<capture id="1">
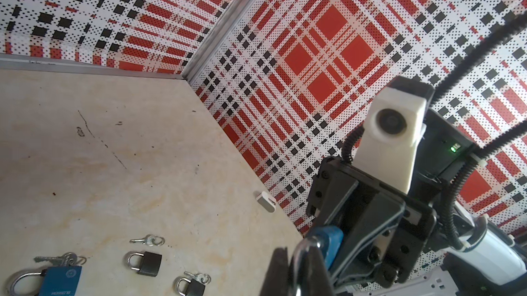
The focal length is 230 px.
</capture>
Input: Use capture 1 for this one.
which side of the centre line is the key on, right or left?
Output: left
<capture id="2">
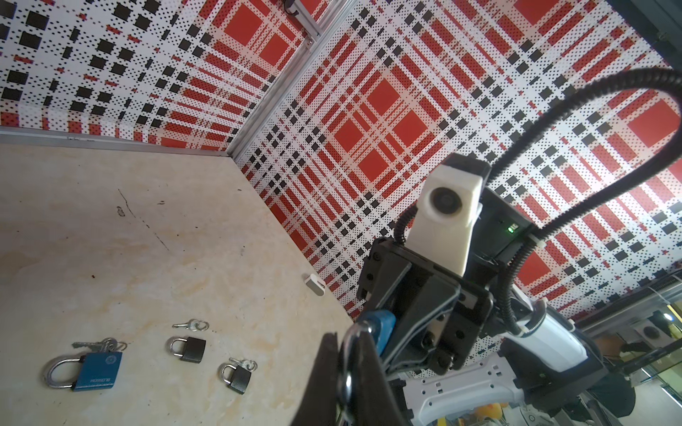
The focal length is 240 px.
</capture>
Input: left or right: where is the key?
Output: left
